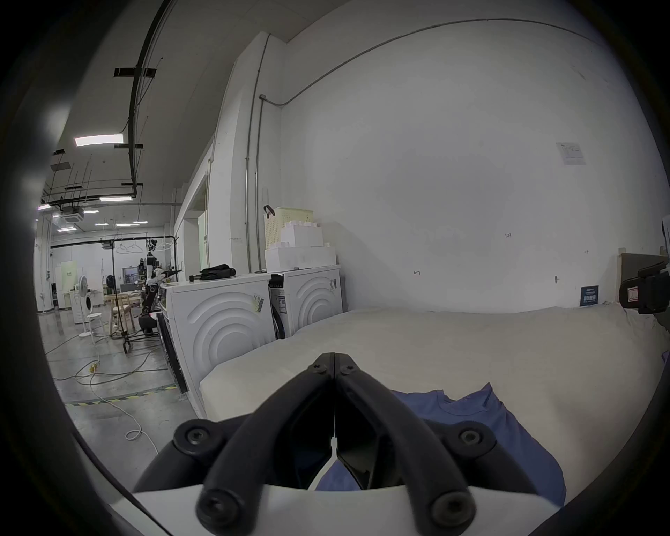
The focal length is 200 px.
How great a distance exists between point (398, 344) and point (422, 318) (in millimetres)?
366

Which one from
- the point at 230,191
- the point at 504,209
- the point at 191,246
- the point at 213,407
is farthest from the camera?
the point at 191,246

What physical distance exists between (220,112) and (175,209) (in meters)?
4.587

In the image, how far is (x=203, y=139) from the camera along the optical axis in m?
3.307

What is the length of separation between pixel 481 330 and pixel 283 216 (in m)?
1.460

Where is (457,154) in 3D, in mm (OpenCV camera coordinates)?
(811, -761, 1016)

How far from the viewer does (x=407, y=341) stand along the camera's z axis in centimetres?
77.8

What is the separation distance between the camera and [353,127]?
4.909 feet

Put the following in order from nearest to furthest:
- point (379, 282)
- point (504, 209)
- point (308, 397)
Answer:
point (308, 397) → point (504, 209) → point (379, 282)

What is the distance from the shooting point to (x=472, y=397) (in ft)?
1.145

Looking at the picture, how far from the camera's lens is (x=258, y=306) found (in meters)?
0.991

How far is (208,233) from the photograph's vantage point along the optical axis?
7.252ft

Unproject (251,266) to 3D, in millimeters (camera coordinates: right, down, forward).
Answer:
(-843, -23, 1871)

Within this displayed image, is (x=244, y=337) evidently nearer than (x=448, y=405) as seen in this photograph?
No

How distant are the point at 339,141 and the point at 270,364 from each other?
1832 mm

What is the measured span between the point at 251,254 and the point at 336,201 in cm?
99.3

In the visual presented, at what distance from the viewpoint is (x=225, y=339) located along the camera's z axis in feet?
2.689

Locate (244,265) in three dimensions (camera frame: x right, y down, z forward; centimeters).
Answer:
(-89.9, -2.9, 180.8)

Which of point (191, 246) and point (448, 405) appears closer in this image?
point (448, 405)

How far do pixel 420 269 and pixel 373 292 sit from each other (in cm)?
42.1

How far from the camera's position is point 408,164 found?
4.092ft

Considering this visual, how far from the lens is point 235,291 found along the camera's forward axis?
89.2cm

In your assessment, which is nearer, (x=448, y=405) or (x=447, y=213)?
(x=448, y=405)
